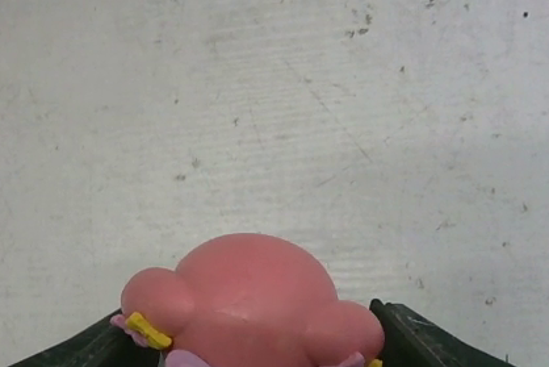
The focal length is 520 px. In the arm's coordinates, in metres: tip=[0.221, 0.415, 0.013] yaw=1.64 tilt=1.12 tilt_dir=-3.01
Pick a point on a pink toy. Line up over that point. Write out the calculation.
Pink toy: at (250, 320)
Where the gripper would land: (259, 294)
Error right in the picture ≈ 0.004 m
Error up in the picture ≈ -0.011 m
Picture right, in the arm's axes = (cos(yaw), sin(yaw)) = (cos(1.64), sin(1.64)) = (-0.069, 0.998)
Picture up, in the arm's axes = (-sin(yaw), cos(yaw)) = (-0.998, -0.069)
Move = error right × picture right + error up × picture up = 0.004 × (-0.069, 0.998) + (-0.011) × (-0.998, -0.069) = (0.011, 0.005) m
New position = tip + move = (0.221, 0.415) + (0.011, 0.005) = (0.232, 0.420) m
Distance to move = √(0.011² + 0.005²) = 0.012 m
Lined up to begin with (within 0.02 m)? 0.012 < 0.02, so yes
